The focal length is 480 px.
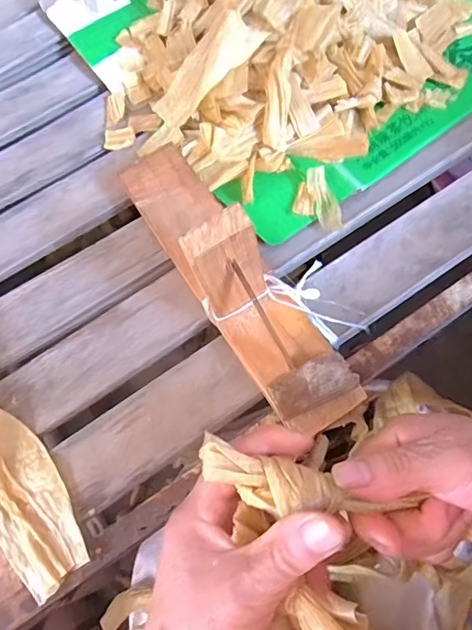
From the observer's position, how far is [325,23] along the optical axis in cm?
40.1

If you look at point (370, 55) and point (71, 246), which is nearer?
point (370, 55)

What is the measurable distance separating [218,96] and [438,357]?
0.526 meters

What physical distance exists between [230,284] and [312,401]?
9.7 centimetres

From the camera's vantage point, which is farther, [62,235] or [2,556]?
[62,235]

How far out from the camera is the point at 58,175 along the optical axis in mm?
458

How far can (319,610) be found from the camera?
0.668ft

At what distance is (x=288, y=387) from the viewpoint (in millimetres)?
328

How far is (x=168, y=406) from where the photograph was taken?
36.6 cm

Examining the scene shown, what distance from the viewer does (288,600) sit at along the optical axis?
8.45 inches

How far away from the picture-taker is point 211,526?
22.7 centimetres

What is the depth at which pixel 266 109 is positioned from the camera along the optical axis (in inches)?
16.13

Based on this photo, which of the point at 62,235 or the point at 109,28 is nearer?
the point at 62,235

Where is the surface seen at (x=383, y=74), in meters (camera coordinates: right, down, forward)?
(0.137, -0.223, 0.444)

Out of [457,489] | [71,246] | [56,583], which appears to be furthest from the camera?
[71,246]

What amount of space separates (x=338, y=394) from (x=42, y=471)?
8.78 inches

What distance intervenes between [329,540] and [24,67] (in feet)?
1.777

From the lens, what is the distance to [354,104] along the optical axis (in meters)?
0.427

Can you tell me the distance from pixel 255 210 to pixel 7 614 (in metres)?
0.348

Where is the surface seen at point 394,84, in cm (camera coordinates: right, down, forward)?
(14.7, -21.3, 44.1)

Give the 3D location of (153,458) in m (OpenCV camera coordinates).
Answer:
(-0.061, 0.106, 0.354)

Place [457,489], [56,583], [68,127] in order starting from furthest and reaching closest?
[68,127] → [56,583] → [457,489]

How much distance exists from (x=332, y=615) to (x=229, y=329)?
19.9cm
